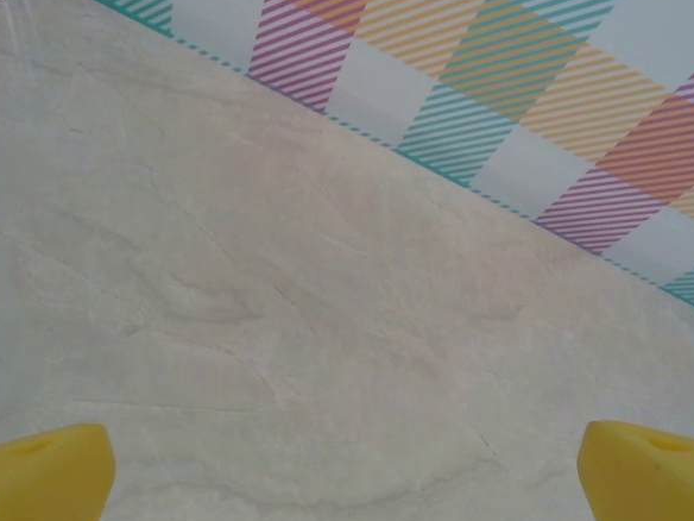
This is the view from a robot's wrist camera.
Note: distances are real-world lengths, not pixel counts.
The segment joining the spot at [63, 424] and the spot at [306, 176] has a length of 27 cm.
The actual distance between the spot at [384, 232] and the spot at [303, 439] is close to 20 cm.
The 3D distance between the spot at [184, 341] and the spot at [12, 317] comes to 10 cm.
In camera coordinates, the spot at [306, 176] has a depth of 42 cm.
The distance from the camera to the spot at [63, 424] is 25 cm.
